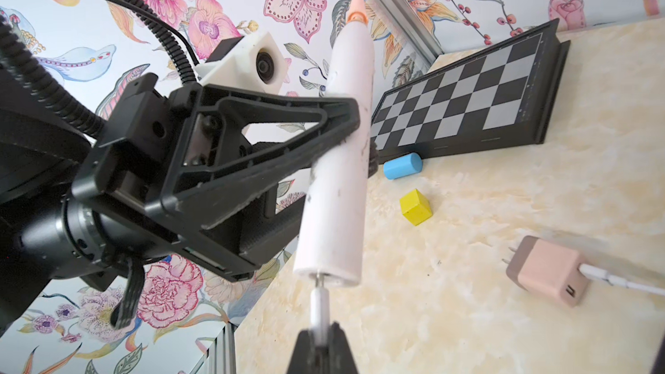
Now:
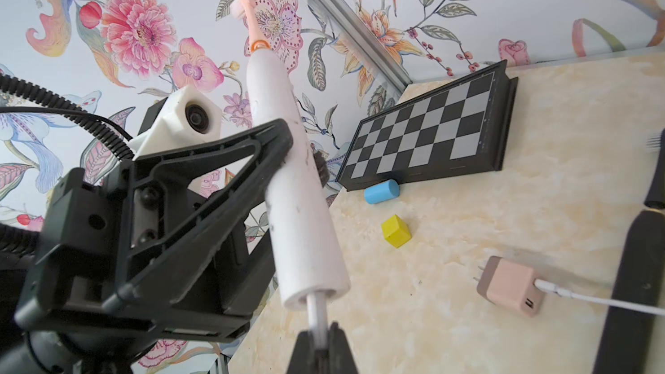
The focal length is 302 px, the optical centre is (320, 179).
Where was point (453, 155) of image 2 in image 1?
[486, 125]
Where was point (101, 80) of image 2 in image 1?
[116, 34]
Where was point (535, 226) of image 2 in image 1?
[581, 206]
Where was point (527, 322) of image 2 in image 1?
[565, 312]
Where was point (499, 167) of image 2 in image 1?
[540, 140]
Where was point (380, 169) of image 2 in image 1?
[402, 141]
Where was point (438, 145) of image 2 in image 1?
[469, 115]
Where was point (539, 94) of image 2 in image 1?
[596, 59]
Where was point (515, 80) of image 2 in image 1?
[566, 43]
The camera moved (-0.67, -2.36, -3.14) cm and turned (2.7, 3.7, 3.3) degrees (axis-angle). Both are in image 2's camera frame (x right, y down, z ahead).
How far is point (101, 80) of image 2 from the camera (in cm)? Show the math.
In image 1: (116, 34)
Lens distortion: small, but non-square pixels can throw off triangulation
Depth by eye ~ 53.4 cm
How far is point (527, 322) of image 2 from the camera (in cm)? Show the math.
In image 1: (565, 312)
Lens distortion: small, but non-square pixels can throw off triangulation
Depth by eye ~ 28.0 cm
